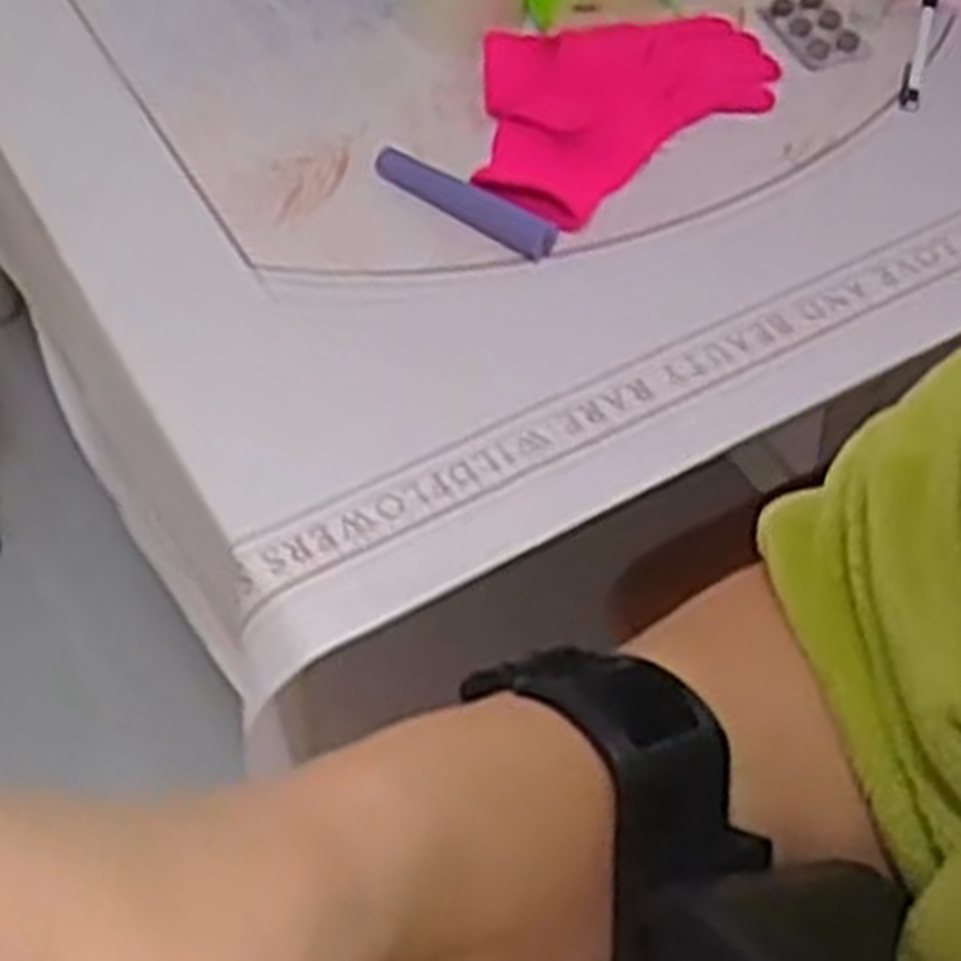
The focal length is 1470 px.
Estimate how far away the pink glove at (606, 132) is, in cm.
95.5
